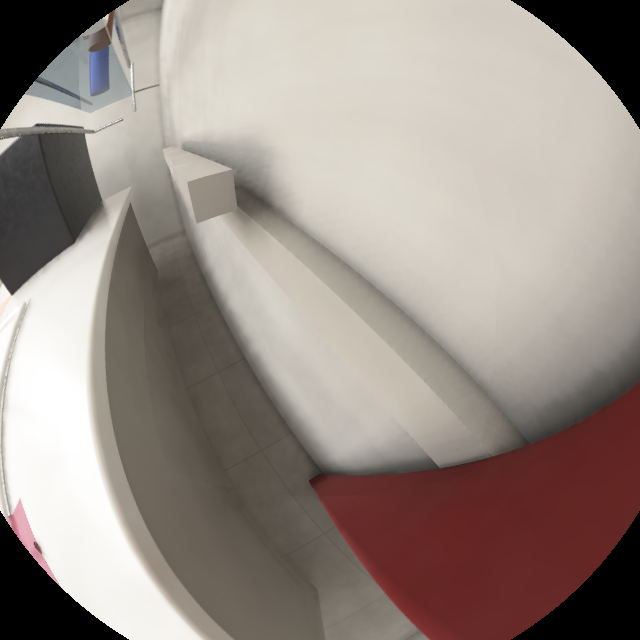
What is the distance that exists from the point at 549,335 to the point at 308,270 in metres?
0.11

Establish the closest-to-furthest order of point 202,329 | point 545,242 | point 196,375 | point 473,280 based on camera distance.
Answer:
1. point 545,242
2. point 473,280
3. point 196,375
4. point 202,329

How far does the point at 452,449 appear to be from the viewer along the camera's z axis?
0.243 feet

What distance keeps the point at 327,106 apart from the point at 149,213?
2.65 m

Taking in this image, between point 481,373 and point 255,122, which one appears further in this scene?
point 255,122

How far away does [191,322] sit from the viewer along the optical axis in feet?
4.42

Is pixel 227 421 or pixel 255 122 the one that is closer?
pixel 255 122

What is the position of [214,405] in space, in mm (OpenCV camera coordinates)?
(-551, 446, 1025)

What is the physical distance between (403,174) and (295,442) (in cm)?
110.0

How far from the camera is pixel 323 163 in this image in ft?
0.30

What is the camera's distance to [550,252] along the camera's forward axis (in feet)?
0.12

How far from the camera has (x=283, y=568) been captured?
0.44 metres

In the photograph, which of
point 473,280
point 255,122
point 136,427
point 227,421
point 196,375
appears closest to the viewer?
point 473,280

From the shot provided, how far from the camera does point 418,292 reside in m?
0.09

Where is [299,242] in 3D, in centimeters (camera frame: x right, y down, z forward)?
(-1.2, -4.6, 12.8)

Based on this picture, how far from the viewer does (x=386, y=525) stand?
0.06m

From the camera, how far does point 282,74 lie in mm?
72

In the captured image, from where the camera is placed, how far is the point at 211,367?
1.16 m

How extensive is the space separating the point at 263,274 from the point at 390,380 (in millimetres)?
197

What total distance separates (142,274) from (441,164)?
1.48 m

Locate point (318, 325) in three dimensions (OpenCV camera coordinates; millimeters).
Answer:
(-1, 3, 132)

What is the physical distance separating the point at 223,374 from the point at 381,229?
124.4 centimetres

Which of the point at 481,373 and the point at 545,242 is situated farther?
the point at 481,373
